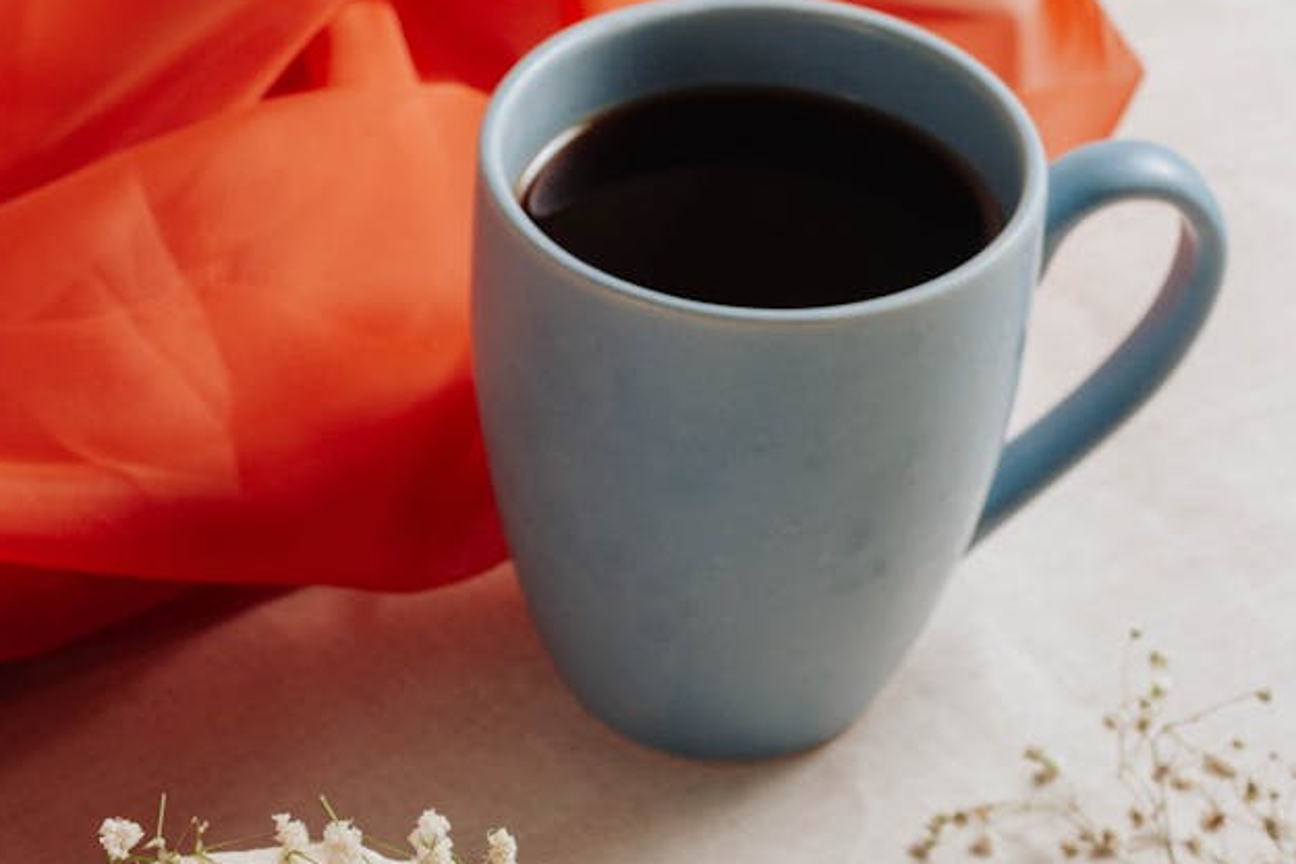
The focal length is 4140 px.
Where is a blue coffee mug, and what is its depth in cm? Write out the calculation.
Location: (782, 419)
Edges: (592, 707), (977, 63)
Size in the image = √((977 − 592)² + (707 − 63)²) = 750 px
True size ≈ 12.5 cm
Depth = focal length × true size / size in the image = 4140 × 12.5 / 750 = 69.0 cm
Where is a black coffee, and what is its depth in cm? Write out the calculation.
Location: (757, 197)
Edges: (525, 185), (1000, 216)
Size in the image = √((1000 − 525)² + (216 − 185)²) = 476 px
True size ≈ 8.0 cm
Depth = focal length × true size / size in the image = 4140 × 8.0 / 476 = 69.6 cm
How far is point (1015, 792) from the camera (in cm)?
72.6
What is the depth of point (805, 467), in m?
0.667
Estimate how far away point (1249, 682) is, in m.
0.745
